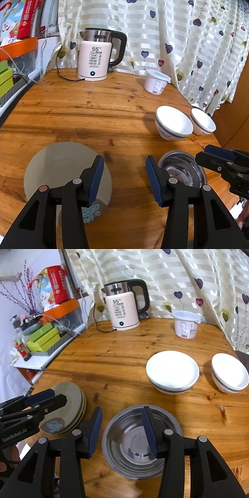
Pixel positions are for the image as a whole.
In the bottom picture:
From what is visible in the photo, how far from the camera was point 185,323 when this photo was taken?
353 mm

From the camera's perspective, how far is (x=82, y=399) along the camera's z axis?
0.848ft

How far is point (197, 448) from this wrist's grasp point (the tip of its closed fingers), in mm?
89

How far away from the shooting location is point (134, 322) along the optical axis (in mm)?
525

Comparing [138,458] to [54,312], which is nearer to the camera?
[138,458]

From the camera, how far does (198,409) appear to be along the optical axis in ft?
0.688

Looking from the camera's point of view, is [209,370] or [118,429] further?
[209,370]

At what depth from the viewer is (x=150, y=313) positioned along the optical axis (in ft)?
1.954

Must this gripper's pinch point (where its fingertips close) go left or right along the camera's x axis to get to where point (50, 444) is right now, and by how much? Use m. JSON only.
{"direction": "left", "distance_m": 0.050}

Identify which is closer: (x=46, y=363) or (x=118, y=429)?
(x=118, y=429)

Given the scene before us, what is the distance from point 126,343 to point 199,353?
27.1 cm

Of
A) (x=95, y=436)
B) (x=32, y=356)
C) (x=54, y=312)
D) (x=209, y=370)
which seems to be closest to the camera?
(x=95, y=436)

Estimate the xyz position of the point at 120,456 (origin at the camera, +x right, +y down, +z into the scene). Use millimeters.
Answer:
(-5, 143, 166)

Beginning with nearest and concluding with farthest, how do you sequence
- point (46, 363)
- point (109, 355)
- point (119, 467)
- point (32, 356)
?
point (119, 467)
point (109, 355)
point (46, 363)
point (32, 356)

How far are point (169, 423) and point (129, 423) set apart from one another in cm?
7.3

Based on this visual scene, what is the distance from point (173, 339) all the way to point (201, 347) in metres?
0.116

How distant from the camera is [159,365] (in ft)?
0.835

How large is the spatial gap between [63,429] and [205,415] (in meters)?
0.304

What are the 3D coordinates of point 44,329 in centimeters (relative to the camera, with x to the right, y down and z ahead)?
(-45.4, -25.7, 52.8)

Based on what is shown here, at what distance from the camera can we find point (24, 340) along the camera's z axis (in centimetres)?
66.2

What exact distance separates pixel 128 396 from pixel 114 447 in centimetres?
12.8

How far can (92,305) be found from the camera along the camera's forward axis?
588mm

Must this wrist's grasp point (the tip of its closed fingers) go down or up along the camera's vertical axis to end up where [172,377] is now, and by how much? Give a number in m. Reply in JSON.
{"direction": "up", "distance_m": 0.034}

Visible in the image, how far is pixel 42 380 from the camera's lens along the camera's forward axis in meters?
0.398

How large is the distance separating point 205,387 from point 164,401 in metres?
0.116

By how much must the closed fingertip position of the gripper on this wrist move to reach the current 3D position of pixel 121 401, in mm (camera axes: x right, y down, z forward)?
(-4, 22, 141)

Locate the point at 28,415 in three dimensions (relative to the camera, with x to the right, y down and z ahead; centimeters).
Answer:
(-11.2, 4.8, 9.8)
